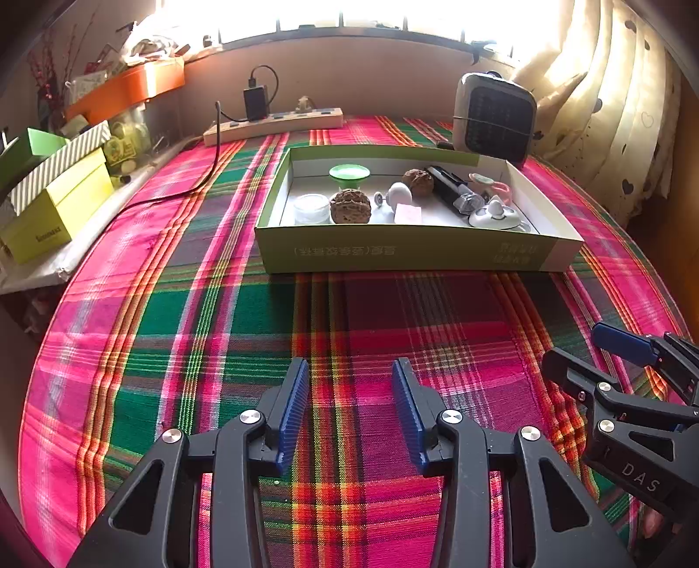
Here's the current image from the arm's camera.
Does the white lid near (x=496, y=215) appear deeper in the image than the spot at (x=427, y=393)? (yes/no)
Yes
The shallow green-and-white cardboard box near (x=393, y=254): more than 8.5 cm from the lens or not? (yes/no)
Yes
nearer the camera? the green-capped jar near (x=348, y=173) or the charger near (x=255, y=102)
The green-capped jar
